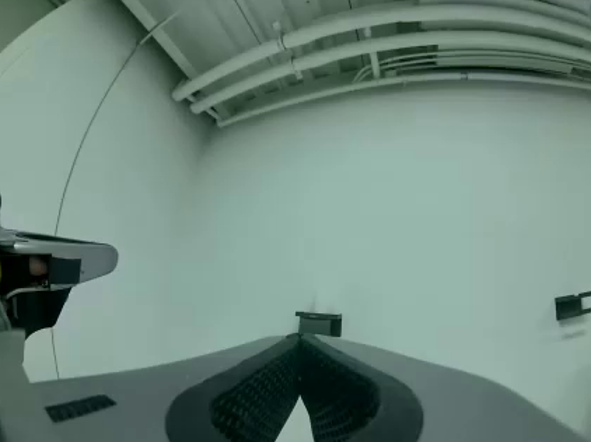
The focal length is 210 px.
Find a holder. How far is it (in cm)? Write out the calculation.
Pixel: (320, 323)
Edges: (299, 322), (341, 325)
Size in pixels = √((341 - 299)² + (325 - 322)²) = 42 px
Real size ≈ 16.9 cm
Depth = focal length · real size / size in pixels = 210 · 16.9 / 42 = 84.5 cm
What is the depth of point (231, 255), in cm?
111.5
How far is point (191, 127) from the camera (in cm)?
143.9
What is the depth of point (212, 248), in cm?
117.9
